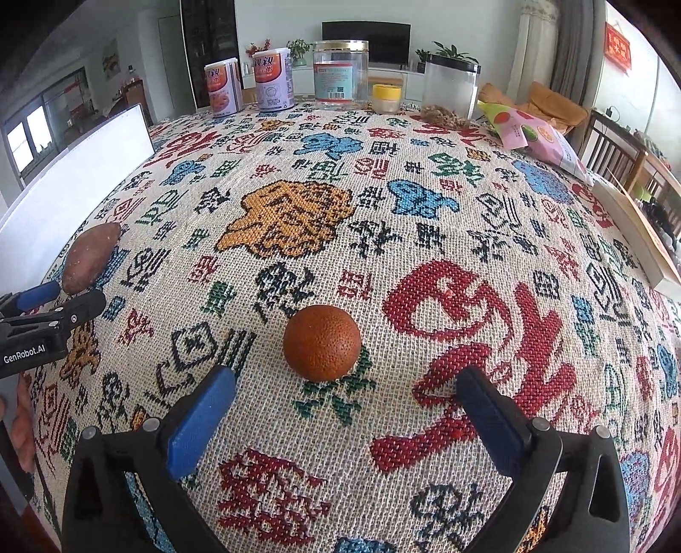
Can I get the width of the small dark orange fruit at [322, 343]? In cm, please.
Somewhere near 3.1cm.
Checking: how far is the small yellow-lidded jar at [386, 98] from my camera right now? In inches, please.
Its depth is about 12.3in.
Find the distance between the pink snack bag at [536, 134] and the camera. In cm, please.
Close to 24.3cm.
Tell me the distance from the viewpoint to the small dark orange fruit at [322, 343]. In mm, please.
Depth: 95mm.
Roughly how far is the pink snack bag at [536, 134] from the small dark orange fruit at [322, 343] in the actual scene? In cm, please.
roughly 39.7cm
